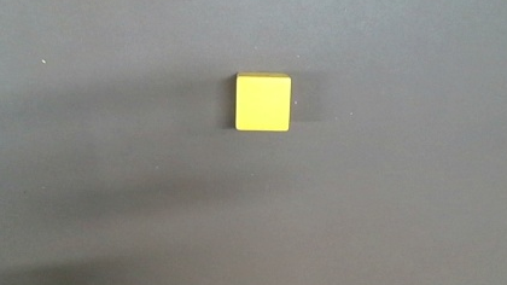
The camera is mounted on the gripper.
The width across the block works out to 4.9 cm.
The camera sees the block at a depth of 43.2 cm.
